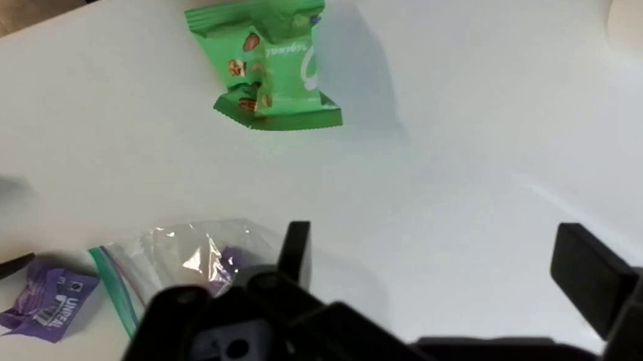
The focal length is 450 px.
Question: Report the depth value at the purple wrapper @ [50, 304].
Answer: Approximately 14.1 inches.

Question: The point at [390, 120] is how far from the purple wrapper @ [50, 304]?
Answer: Approximately 11.8 inches.

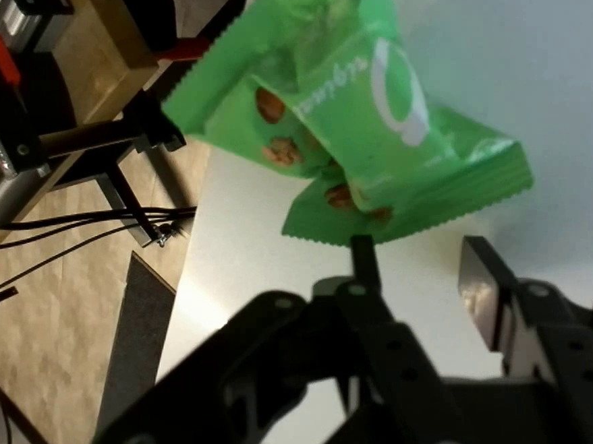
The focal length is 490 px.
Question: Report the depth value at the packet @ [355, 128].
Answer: Approximately 5.5 inches.

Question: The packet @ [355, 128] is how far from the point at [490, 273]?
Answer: Approximately 2.2 inches.

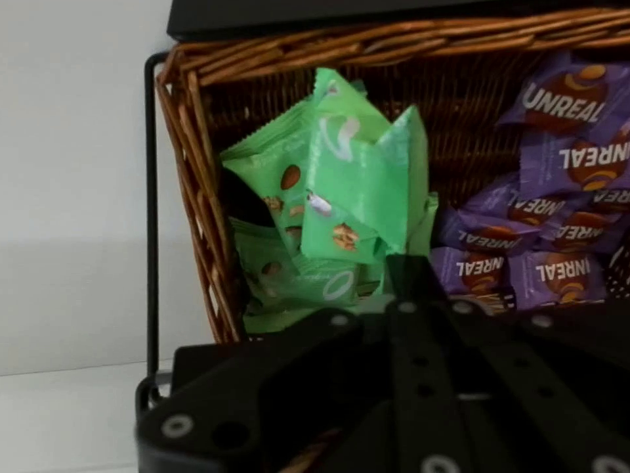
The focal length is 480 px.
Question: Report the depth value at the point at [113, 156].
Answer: Approximately 12.3 inches.

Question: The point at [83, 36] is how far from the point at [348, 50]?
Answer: Approximately 5.5 inches.

